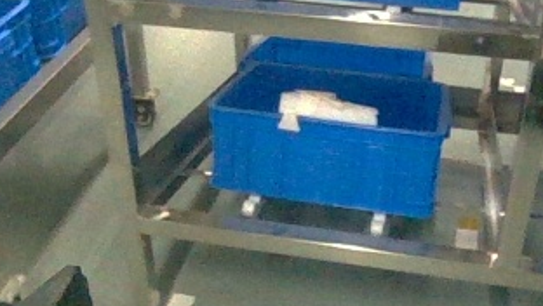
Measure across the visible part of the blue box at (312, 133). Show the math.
Real span ≈ 40.9 cm
Opposite edges: (210, 119), (440, 151)
Span in the image = sqrt((440 - 210)^2 + (151 - 119)^2) = 232 px
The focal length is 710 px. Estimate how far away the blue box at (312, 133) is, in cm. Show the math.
Distance = focal length * real span / span in the image = 710 * 40.9 / 232 = 125.2 cm
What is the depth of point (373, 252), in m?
1.192
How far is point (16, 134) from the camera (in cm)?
132.7
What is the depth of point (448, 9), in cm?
101.2
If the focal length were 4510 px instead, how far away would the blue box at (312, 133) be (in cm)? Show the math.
Distance = focal length * real span / span in the image = 4510 * 40.9 / 232 = 795.1 cm
